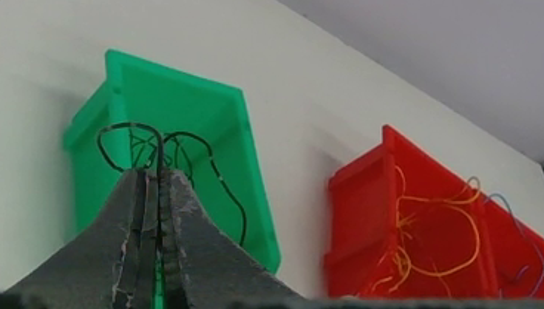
estimated depth of pixel <197, 64>	62 centimetres
z offset pixel <396, 58> from pixel <207, 127>	37 centimetres
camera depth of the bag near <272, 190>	no bag in this image
the green bin near <226, 114> minus pixel <187, 213> depth	38 centimetres
